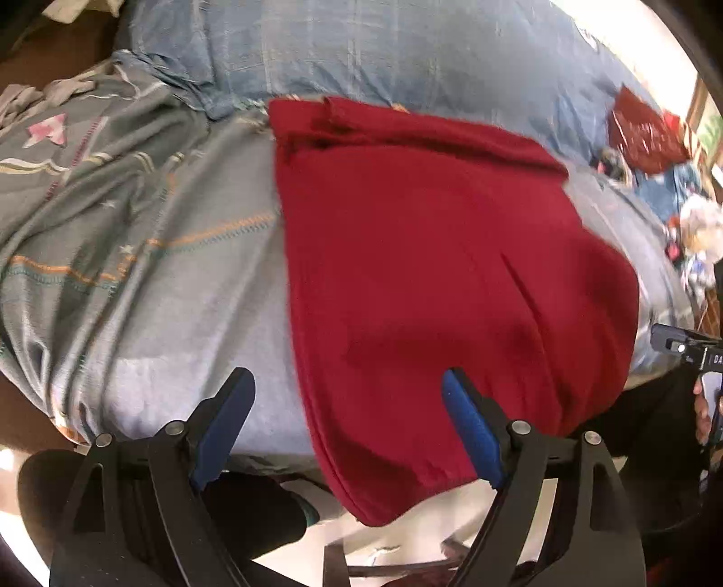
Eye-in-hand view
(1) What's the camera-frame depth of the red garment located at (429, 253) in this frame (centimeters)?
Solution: 19.1 cm
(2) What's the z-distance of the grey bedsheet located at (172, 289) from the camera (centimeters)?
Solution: 17.4 cm
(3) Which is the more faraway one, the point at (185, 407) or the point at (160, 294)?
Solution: the point at (160, 294)
